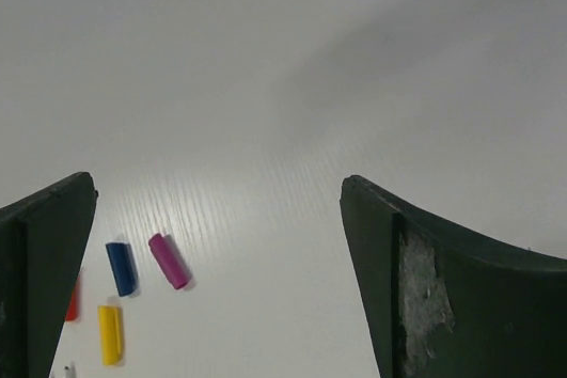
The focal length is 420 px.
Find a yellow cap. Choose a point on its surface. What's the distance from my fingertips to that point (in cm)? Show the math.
Where the fingertips would meet: pixel (224, 179), depth: about 14.9 cm
Yellow cap: pixel (110, 315), depth: about 31.2 cm
Forward = object depth - fingertip depth = 31.2 - 14.9 = 16.3 cm
Right of the fingertips: about -8.9 cm
Down from the fingertips: about 12.1 cm
Straight-line distance = sqrt(forward^2 + right^2 + down^2) = sqrt(16.3^2 + (-8.9)^2 + 12.1^2) = 22.2 cm
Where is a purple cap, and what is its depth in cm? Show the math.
Location: (169, 262)
Edge pixels: (155, 235), (183, 286)
Size in pixels = sqrt((183 - 155)^2 + (286 - 235)^2) = 58 px
Physical size: about 4.2 cm
Distance from the camera = focal length * physical size / size in pixels = 420 * 4.2 / 58 = 30.4 cm
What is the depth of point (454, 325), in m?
0.07
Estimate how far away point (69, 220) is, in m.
0.13
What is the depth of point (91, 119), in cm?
37.8
